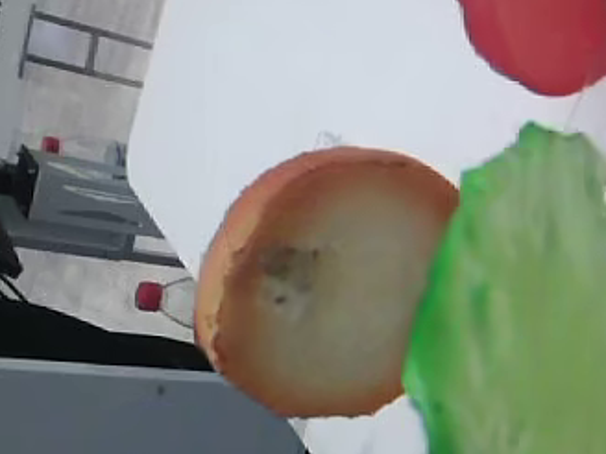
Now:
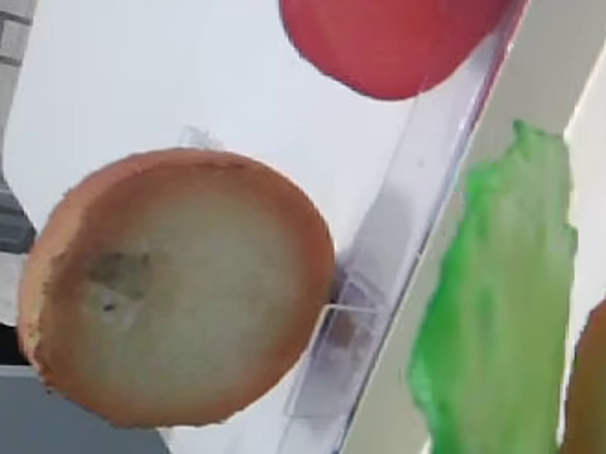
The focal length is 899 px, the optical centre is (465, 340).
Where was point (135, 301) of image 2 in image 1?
[304, 294]
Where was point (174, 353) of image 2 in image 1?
[335, 345]
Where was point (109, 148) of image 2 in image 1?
[239, 154]
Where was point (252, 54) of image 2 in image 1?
[388, 59]
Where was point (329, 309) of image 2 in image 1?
hidden
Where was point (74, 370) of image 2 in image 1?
[247, 360]
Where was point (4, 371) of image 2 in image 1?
[116, 372]
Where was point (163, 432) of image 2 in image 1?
[296, 426]
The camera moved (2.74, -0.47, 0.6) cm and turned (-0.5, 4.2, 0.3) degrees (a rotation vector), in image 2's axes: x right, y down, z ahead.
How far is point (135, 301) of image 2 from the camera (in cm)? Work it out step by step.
In image 1: (304, 294)
Lens distortion: small
Without the rotation = (304, 294) rotated by (0.5, -4.2, -0.3) degrees = (235, 286)
Disparity in x = 235 − 135 = 100 px
Pixels from centre = 235 − 465 = -230 px
Depth = (focal length × move right − pixels from centre × move ahead) / disparity = (899 × 2.74 − (-230) × 0.6) / 100 = (2463.26 − (-138)) / 100 = 2601.26 / 100 = 26.0 cm
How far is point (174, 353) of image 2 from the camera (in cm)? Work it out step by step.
In image 1: (335, 345)
Lens distortion: small
Without the rotation = (335, 345) rotated by (0.5, -4.2, -0.3) degrees = (267, 338)
Disparity in x = 267 − 174 = 93 px
Pixels from centre = 267 − 465 = -198 px
Depth = (focal length × move right − pixels from centre × move ahead) / disparity = (899 × 2.74 − (-198) × 0.6) / 93 = (2463.26 − (-118.8)) / 93 = 2582.06 / 93 = 27.8 cm
